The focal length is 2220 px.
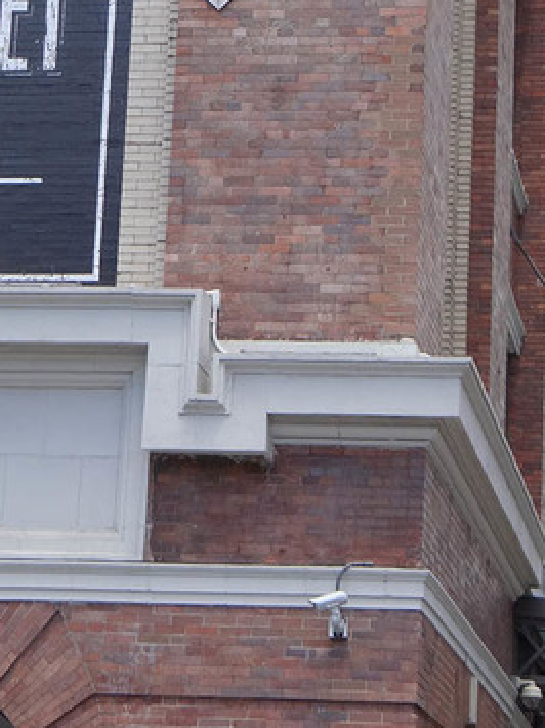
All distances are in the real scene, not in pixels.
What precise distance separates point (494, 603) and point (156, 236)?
224 inches

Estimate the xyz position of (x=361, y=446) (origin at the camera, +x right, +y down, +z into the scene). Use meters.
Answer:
(0.60, 0.55, 15.04)

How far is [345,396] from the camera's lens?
1480cm

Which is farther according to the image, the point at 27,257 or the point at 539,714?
the point at 539,714

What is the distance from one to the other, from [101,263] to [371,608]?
10.4 feet

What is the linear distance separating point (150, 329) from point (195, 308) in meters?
0.35

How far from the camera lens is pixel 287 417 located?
14.9 m

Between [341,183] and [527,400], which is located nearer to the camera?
[341,183]

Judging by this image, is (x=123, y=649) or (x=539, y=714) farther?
(x=539, y=714)

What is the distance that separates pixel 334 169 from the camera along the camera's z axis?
15.5m

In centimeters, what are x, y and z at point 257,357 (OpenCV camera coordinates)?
(-10, -4, 1482)

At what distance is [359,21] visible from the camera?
15680 mm

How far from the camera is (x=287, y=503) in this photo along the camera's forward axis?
1499 cm

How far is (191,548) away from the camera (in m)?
14.9

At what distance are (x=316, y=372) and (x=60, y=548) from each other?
210 cm

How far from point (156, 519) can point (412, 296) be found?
2.31 m

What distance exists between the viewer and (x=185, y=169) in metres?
15.7

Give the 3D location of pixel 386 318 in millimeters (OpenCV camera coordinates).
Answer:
(777, -308, 15155)

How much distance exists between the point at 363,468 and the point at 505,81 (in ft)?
23.4

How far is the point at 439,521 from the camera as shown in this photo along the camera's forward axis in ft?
51.5

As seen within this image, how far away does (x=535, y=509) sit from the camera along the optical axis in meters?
23.4
